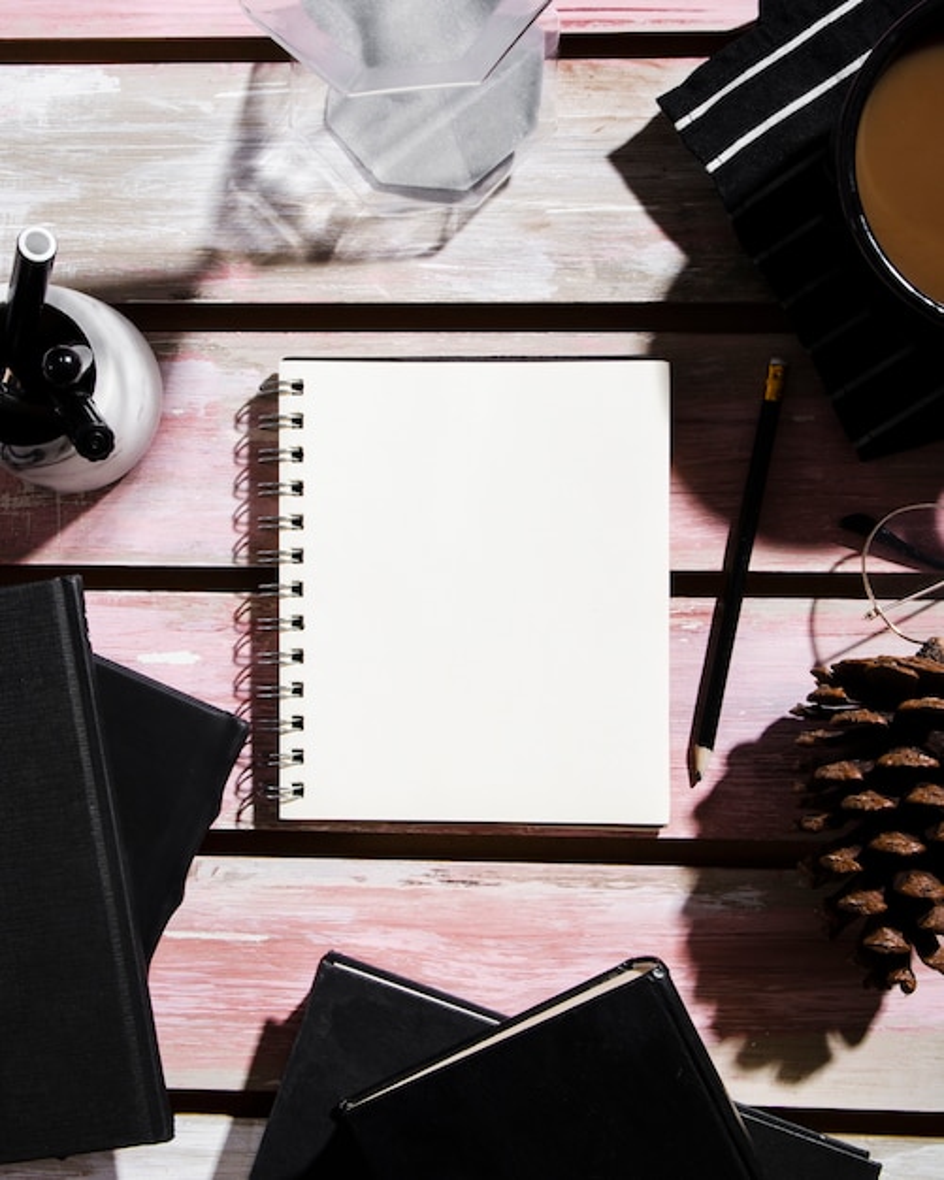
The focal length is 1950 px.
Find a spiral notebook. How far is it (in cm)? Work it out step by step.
Location: (473, 592)
Edges: (470, 362), (477, 822)
Size in pixels = sqrt((477 - 470)**2 + (822 - 362)**2) = 460 px
Real size ~ 19.7 cm
Depth = focal length * real size / size in pixels = 1950 * 19.7 / 460 = 83.5 cm
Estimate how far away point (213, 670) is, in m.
0.85
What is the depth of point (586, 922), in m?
0.85
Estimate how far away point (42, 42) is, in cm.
85.3
